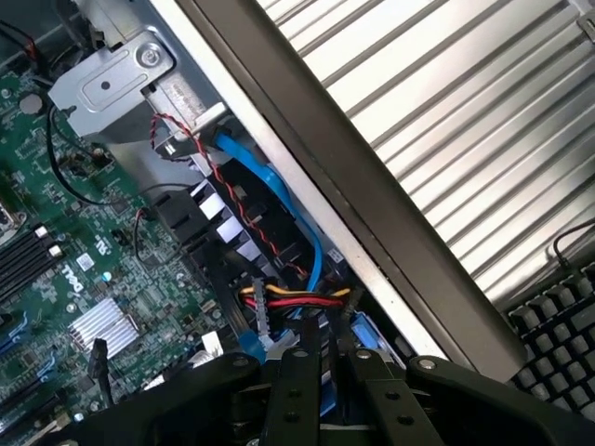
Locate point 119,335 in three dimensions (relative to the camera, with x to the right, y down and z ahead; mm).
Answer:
(-155, 95, 317)

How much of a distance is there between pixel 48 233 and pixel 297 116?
0.26m

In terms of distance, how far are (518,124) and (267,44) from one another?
12.08 inches

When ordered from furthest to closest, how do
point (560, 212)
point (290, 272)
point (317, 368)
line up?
point (560, 212)
point (290, 272)
point (317, 368)

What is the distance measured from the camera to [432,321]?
0.18 m

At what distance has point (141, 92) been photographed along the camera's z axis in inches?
10.18

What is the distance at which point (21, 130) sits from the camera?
13.21 inches

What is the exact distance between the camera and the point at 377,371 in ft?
0.33

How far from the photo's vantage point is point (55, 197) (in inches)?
13.01

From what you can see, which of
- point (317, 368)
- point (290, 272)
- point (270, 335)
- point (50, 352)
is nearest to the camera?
point (317, 368)

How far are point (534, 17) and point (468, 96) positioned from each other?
11.0cm

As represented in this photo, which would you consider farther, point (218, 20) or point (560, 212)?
point (560, 212)

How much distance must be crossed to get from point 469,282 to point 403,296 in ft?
0.12

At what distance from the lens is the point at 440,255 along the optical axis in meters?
0.18

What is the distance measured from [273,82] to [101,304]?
0.815 feet

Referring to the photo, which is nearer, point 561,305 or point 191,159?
point 191,159

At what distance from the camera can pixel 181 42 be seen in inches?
7.46

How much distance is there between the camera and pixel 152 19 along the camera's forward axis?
0.26m

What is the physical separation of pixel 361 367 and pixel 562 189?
378 millimetres

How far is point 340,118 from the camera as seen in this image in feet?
0.62

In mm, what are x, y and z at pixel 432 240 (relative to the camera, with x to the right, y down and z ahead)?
(69, 7, 186)

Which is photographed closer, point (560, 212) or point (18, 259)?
point (18, 259)

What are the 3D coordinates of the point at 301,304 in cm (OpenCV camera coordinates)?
(0.2, 3.3, 15.8)
